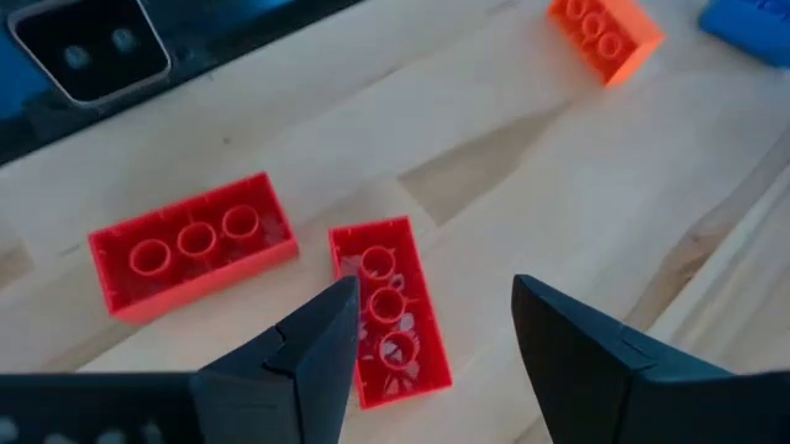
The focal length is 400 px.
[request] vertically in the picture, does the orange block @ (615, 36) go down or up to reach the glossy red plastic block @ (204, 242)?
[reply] down
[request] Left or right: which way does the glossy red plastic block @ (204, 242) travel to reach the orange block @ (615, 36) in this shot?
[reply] right
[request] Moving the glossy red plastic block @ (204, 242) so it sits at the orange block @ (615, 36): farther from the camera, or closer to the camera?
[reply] farther
